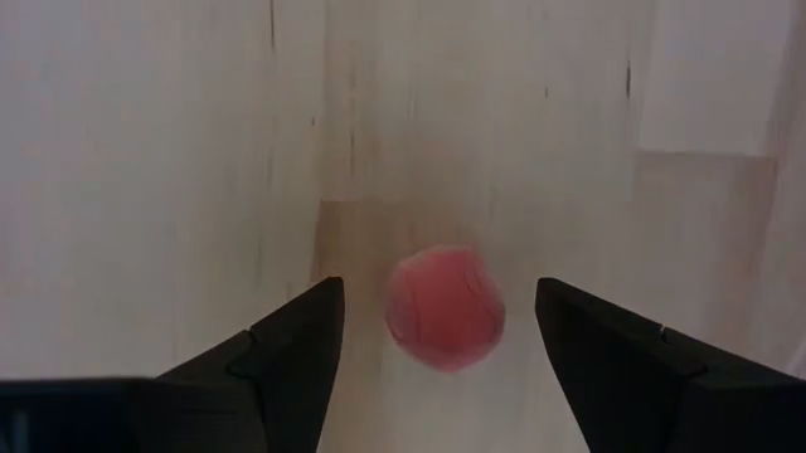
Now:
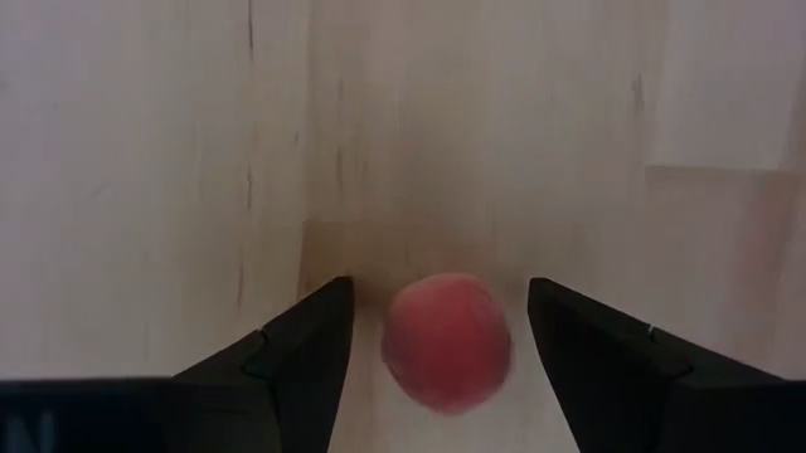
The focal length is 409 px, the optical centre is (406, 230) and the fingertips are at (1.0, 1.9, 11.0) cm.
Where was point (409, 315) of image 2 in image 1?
[414, 283]
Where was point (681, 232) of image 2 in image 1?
[668, 213]
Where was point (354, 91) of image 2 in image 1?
[366, 82]
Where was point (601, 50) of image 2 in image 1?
[593, 49]
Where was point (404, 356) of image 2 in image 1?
[405, 321]
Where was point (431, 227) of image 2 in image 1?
[434, 207]
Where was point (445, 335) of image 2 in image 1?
[446, 300]
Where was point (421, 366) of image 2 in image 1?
[421, 329]
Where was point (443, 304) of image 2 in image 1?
[445, 274]
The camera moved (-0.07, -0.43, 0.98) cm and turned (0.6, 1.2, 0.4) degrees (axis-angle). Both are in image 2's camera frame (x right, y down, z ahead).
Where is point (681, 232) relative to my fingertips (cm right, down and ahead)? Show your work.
Same point in image 1: (668, 213)
Lens distortion: small
Corrected for the turn = (668, 213) rotated by (-0.6, -1.2, -0.4) degrees = (656, 216)
Shift in x = 656 - 681 = -25 px
Pixels from centre = 656 - 406 = 250 px
Depth = (focal length * move right - pixels from centre * move ahead) / shift = (409 * (-0.07) - 250 * 0.98) / (-25) = (-28.63 - 245) / (-25) = -273.63 / (-25) = 10.9 cm
Right of the camera = (x - centre x) * depth / focal length = (681 - 406) * 10.9 / 409 = 7.3 cm
Down from the camera = (y - centre y) * depth / focal length = (232 - 230) * 10.9 / 409 = 0.1 cm
From the fingertips = (right, down, depth) - fingertips = (7.3, 0.1, 10.9) - (1.0, 1.9, 11.0) = (6.3, -1.8, -0.1) cm
Between the fingers? no
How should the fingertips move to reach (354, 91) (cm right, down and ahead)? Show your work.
Same point in image 1: (366, 82)
Lens distortion: small
Corrected for the turn = (366, 82) rotated by (-0.6, -1.2, -0.4) degrees = (356, 87)
Shift in y = 87 - 91 = -4 px, too small to triangulate
Depth by eye ≈ 9.7 cm
Right of the camera = (x - centre x) * depth / focal length = (354 - 406) * 9.7 / 409 = -1.2 cm
Down from the camera = (y - centre y) * depth / focal length = (91 - 230) * 9.7 / 409 = -3.3 cm
From the fingertips = (right, down, depth) - fingertips = (-1.2, -3.3, 9.7) - (1.0, 1.9, 11.0) = (-2.2, -5.2, -1.3) cm
Between the fingers? no
